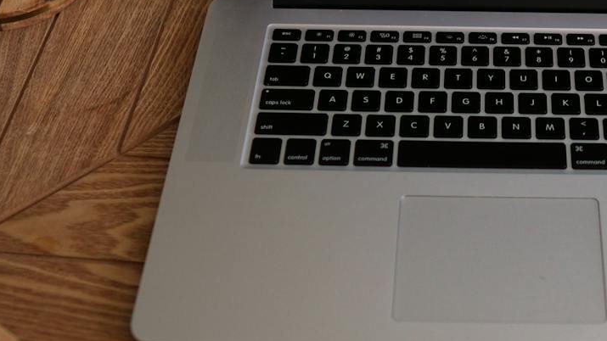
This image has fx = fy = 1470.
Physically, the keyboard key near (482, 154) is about 0.09 m in length.
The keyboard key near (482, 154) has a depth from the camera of 0.80 m.
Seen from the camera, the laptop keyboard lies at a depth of 0.83 m.
